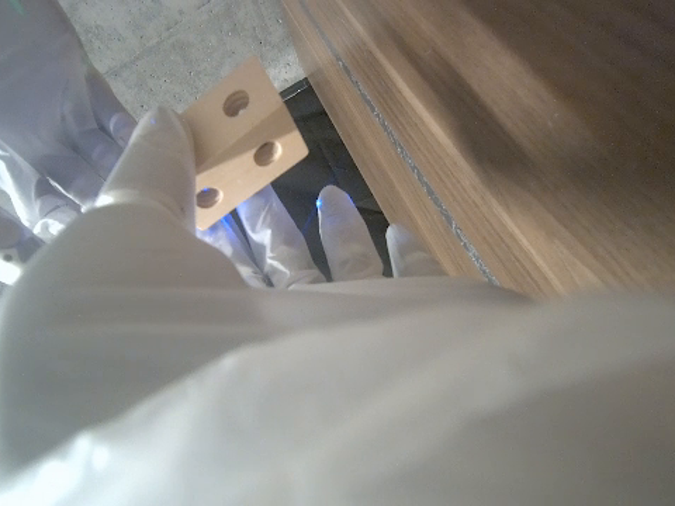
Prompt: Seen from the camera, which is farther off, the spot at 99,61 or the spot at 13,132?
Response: The spot at 99,61 is the more distant one.

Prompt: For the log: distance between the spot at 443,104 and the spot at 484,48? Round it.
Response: About 0.06 m apart.

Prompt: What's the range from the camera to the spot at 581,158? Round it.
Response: 0.14 m.

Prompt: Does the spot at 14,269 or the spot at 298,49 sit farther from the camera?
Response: My answer is the spot at 298,49.

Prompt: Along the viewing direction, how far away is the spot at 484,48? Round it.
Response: Its depth is about 0.16 m.

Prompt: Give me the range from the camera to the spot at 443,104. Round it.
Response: Somewhere near 0.21 m.

